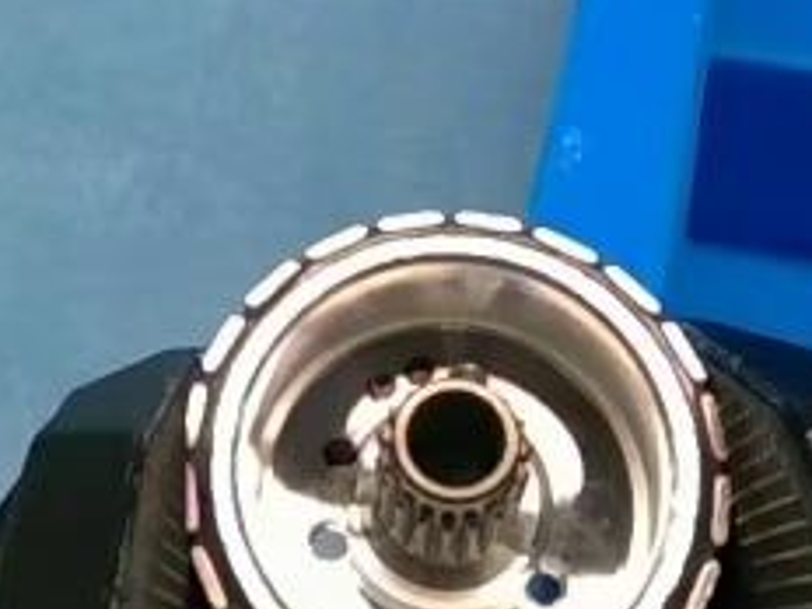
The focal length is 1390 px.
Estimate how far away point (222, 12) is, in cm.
22.7
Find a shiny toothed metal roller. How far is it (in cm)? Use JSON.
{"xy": [453, 428], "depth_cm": 9.1}
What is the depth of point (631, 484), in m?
0.09
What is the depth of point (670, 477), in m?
0.09
